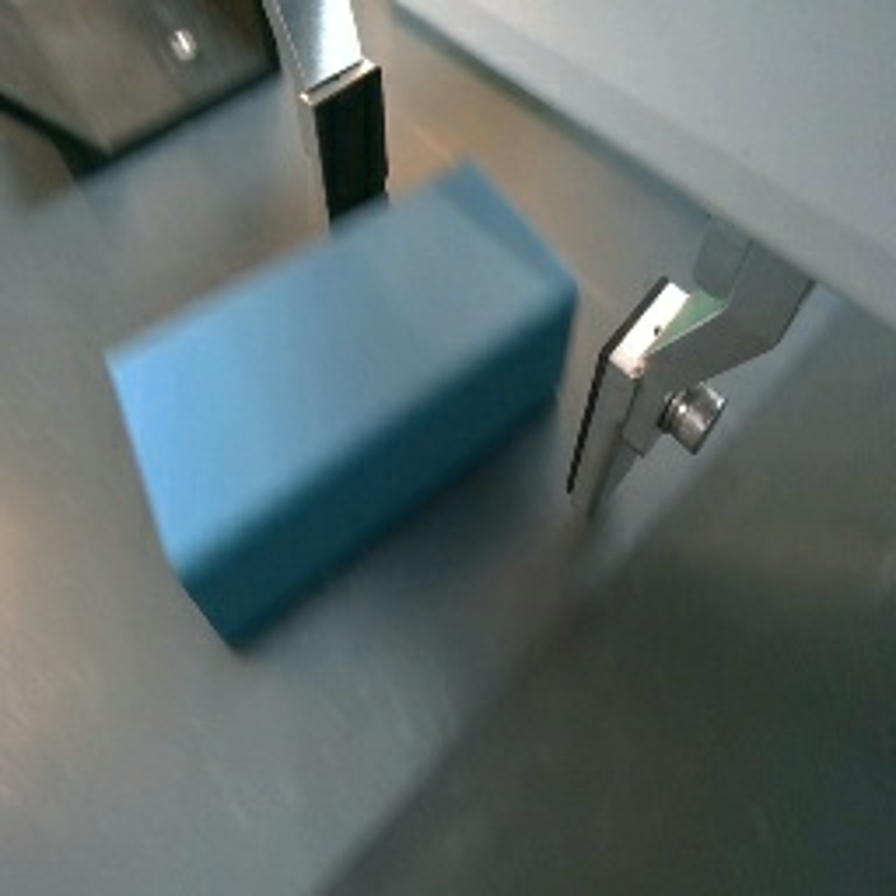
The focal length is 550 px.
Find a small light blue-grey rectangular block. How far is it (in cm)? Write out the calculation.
Pixel: (292, 414)
Edges: (155, 513), (531, 231)
Span in the image = √((531 − 155)² + (513 − 231)²) = 470 px
Actual span ≈ 9.8 cm
Depth = focal length × actual span / span in the image = 550 × 9.8 / 470 = 11.5 cm
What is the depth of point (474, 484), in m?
0.143
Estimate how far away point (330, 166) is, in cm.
15.0
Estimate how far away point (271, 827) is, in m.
0.109
